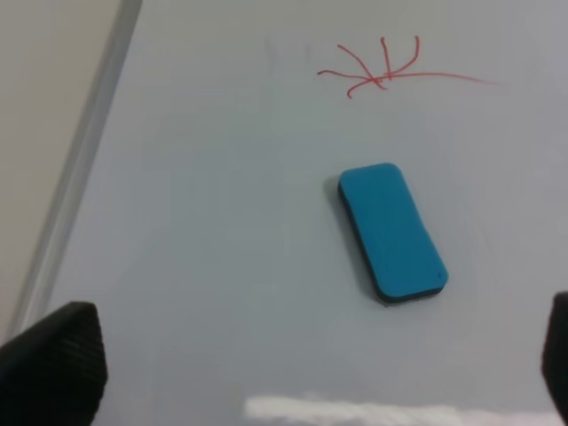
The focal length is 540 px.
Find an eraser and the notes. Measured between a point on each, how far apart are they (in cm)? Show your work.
Eraser: pixel (390, 231), depth ≈ 37.8 cm
Notes: pixel (388, 76), depth ≈ 46.3 cm
Gap across the image ≈ 12.9 cm
Depth gap = 46.3 − 37.8 = 8.5 cm
Total distance = √(gap across the image² + depth gap²) = √(12.9² + 8.5²) = 15.4 cm
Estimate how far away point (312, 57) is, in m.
0.478
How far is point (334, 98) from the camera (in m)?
0.454
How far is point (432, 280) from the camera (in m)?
0.362
